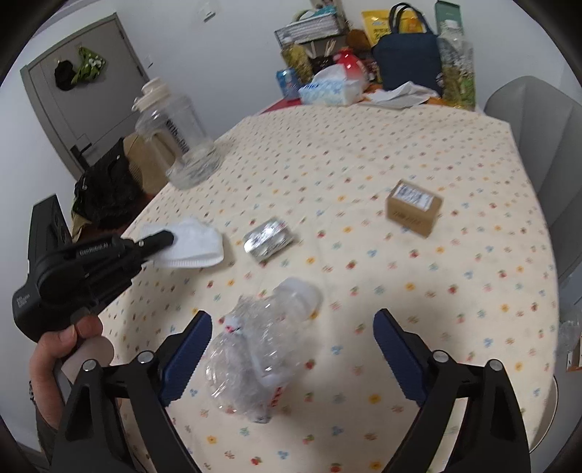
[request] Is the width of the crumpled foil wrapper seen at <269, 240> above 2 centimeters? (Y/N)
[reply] Y.
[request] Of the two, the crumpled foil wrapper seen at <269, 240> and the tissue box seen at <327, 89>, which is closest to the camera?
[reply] The crumpled foil wrapper.
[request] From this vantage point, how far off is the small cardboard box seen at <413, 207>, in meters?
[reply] Approx. 0.165 meters.
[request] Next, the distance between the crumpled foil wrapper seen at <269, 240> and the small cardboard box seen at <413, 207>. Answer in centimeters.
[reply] Approx. 12.8 centimeters.
